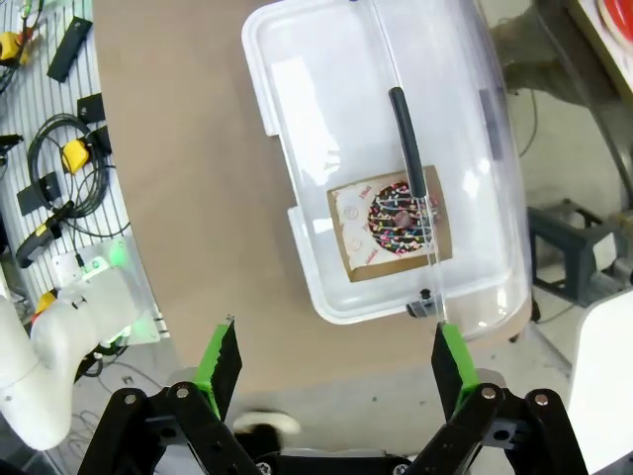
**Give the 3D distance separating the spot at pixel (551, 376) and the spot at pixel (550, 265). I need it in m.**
0.61 metres

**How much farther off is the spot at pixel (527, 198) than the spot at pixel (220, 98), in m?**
0.91 metres

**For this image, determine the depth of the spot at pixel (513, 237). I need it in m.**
0.35 metres

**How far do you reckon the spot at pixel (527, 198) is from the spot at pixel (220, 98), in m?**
1.39 metres

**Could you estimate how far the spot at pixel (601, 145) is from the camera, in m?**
1.27 metres

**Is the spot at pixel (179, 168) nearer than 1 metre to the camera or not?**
yep

